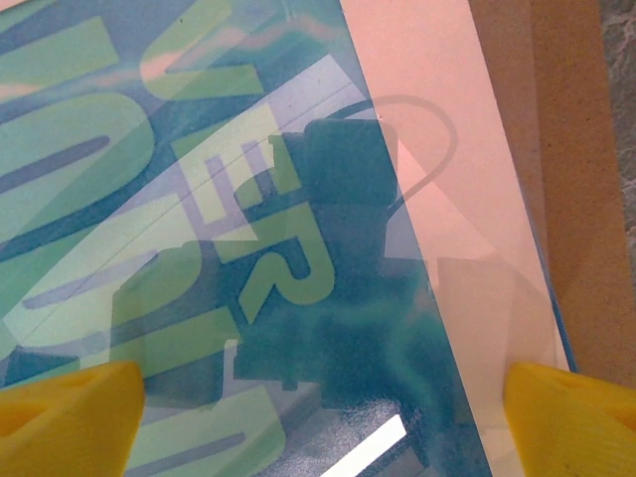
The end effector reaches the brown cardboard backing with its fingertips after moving 1.9 inches right, 2.9 inches up and 1.0 inches forward.
